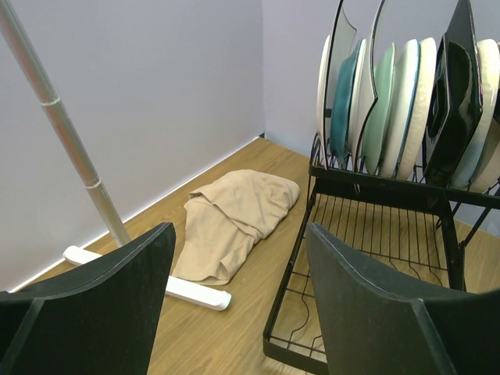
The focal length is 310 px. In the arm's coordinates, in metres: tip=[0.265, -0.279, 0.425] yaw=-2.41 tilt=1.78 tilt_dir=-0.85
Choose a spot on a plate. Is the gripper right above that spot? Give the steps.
Plate: pixel (427, 44)
Where the gripper would land: below the image
Offset right in the image ≈ 0.229 m
Offset up in the image ≈ 0.310 m
Image right, in the arm's axes = (cos(yaw), sin(yaw)) = (cos(-2.41), sin(-2.41)) = (-0.744, -0.668)
Image up, in the arm's axes = (-sin(yaw), cos(yaw)) = (0.668, -0.744)
Move = offset right × image right + offset up × image up = 0.229 × (-0.744, -0.668) + 0.310 × (0.668, -0.744) = (0.037, -0.384) m
Target = tip + move = (0.265, -0.279) + (0.037, -0.384) = (0.302, -0.663) m
Distance to move = √(0.037² + (-0.384)²) = 0.386 m
Lined up (within 0.02 m)? 0.386 ≥ 0.02, so no
